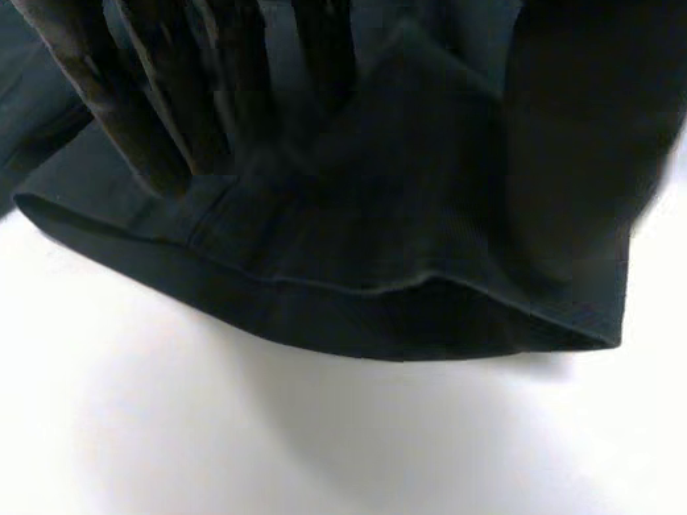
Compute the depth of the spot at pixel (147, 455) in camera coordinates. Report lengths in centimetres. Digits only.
17
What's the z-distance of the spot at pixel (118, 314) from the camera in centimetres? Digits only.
21
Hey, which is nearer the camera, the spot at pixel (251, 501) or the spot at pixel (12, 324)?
spot at pixel (251, 501)
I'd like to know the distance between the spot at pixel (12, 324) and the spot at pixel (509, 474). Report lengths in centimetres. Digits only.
21
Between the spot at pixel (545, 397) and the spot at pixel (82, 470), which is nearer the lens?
spot at pixel (545, 397)
